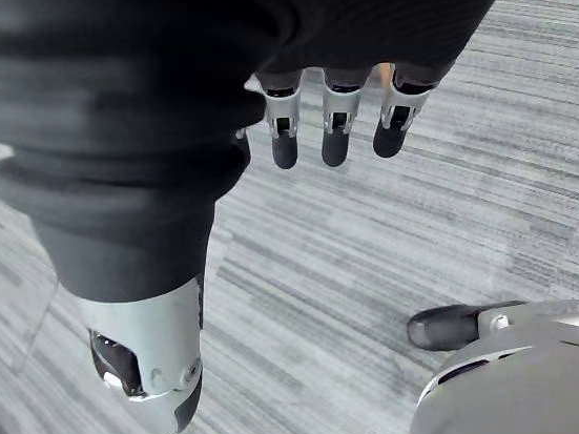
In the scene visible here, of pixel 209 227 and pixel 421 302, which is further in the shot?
pixel 421 302

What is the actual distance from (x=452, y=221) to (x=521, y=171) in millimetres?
129

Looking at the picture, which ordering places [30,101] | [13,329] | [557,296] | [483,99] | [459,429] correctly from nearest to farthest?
[30,101]
[459,429]
[557,296]
[483,99]
[13,329]

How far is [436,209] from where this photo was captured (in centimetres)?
55.2

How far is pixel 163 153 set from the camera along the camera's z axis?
51 mm

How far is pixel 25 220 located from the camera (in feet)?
3.07

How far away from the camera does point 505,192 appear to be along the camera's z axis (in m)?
0.52

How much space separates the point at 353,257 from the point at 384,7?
0.54 m

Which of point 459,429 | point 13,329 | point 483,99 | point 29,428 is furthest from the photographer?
point 13,329

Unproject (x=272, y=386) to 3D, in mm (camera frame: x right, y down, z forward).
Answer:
(-32, 324, 589)

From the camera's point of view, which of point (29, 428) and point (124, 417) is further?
point (29, 428)

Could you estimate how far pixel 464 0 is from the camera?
75 millimetres

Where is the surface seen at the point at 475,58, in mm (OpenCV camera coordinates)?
(330, -281, 579)

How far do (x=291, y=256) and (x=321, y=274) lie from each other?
0.07 m

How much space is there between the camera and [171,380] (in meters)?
0.08

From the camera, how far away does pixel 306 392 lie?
56.5 centimetres

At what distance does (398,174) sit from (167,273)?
22.71 inches

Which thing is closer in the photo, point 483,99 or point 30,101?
point 30,101

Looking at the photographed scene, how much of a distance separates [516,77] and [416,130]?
0.17 metres

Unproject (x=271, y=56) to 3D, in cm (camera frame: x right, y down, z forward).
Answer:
(-0.4, -3.2, 6.5)

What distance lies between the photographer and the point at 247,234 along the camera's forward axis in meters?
0.68

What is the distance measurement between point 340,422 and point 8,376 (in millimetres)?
908

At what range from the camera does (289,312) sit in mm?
609
